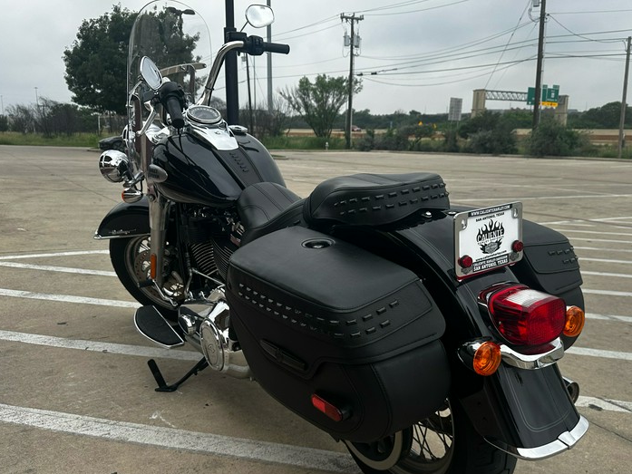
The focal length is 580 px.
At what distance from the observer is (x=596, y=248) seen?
6556 millimetres

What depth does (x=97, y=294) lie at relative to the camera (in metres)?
4.55

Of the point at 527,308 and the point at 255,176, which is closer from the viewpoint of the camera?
the point at 527,308

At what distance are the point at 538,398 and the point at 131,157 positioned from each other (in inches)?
101

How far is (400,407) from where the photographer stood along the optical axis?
4.93ft

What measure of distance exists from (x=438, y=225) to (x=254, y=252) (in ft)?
2.00

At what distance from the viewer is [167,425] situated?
2640 millimetres

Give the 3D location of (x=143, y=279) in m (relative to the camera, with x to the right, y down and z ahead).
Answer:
(-1.12, 0.28, 3.81)

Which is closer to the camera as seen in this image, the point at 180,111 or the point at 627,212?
the point at 180,111

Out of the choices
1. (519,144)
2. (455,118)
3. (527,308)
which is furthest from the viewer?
(455,118)

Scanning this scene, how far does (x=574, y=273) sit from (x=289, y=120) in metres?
48.4

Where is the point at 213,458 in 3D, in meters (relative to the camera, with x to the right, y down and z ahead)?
(-0.42, 0.92, 2.38)

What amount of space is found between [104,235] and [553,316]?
2.87 m

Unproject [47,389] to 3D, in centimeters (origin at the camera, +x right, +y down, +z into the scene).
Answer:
(-136, 77, 296)

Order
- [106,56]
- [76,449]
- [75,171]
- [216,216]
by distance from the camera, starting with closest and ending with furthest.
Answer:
[76,449]
[216,216]
[75,171]
[106,56]

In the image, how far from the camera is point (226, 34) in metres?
3.91

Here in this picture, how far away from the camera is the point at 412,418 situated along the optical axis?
5.06ft

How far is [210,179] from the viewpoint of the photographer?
2.71 m

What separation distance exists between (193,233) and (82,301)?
184 cm

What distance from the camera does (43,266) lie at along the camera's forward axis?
5294 millimetres

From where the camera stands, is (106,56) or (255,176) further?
(106,56)

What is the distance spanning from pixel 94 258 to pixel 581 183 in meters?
14.0

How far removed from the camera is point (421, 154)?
3857 centimetres
